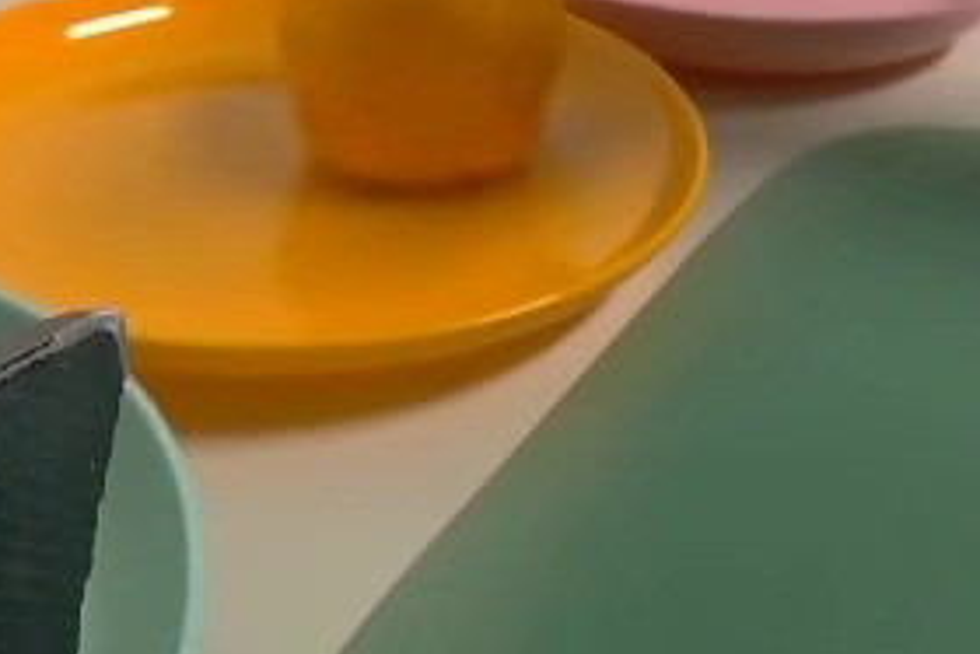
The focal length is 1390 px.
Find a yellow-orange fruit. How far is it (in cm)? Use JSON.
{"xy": [425, 47], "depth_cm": 30.9}
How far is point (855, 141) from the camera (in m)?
0.364
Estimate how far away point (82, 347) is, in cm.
9.3
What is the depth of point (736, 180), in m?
0.342
